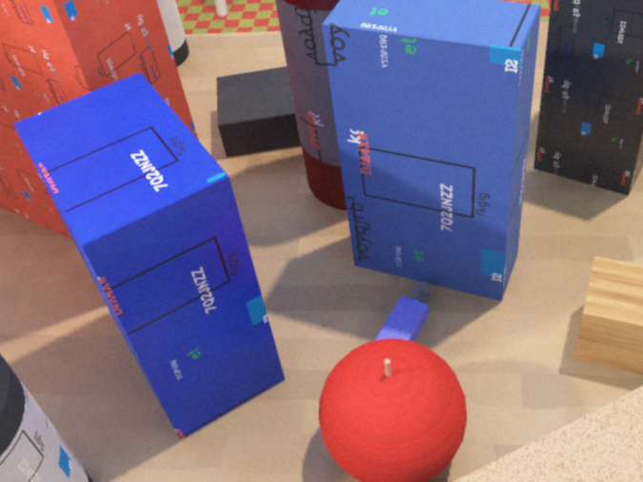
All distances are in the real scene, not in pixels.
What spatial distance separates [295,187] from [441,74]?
0.678ft

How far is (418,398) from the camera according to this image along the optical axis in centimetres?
34.0

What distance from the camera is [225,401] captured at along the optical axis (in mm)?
412

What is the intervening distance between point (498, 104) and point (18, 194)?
1.107 ft

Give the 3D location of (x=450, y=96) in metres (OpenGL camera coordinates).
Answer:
(0.061, 0.068, -0.359)

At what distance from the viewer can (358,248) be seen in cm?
46.8

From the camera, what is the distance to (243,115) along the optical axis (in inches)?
21.88

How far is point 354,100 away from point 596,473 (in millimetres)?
209

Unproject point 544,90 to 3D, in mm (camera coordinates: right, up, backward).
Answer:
(140, 95, -476)

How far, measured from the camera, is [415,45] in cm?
34.7

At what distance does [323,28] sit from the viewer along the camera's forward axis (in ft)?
1.186

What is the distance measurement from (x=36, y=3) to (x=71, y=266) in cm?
20.2

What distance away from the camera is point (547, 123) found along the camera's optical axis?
49.3 centimetres

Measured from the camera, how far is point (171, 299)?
1.136 ft

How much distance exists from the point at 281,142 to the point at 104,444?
25.2cm

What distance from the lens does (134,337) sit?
34.8 cm

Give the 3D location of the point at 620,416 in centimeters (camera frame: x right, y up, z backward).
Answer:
(13.9, -8.2, -35.2)
